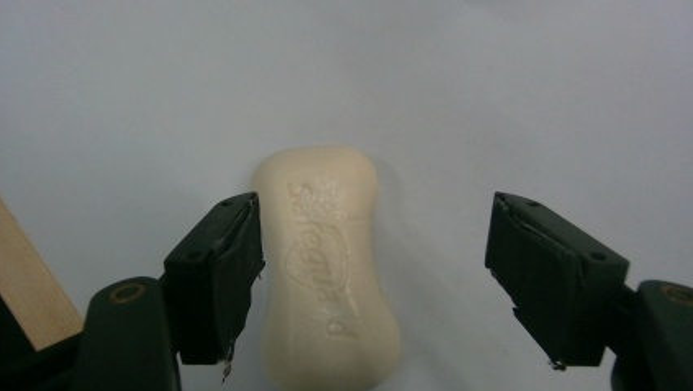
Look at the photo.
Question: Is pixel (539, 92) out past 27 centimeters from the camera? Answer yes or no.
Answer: no

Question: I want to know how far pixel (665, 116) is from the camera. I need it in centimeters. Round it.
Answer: 17 centimeters

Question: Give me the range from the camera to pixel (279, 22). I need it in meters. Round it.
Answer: 0.18 meters

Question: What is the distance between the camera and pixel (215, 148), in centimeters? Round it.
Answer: 17 centimeters

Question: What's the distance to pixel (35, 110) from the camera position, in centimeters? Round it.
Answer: 17 centimeters

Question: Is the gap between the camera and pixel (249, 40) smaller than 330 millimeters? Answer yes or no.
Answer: yes

